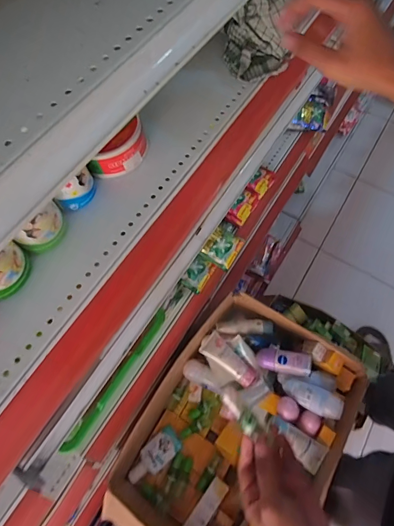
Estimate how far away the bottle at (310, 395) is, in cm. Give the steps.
Edges: (277, 379), (343, 409)
Actual span ≈ 13.1 cm
Apparent span = √((343 − 277)² + (409 − 379)²) = 72 px
Focal length ≈ 360 px
Depth = focal length × actual span ÷ apparent span = 360 × 13.1 ÷ 72 = 65.5 cm
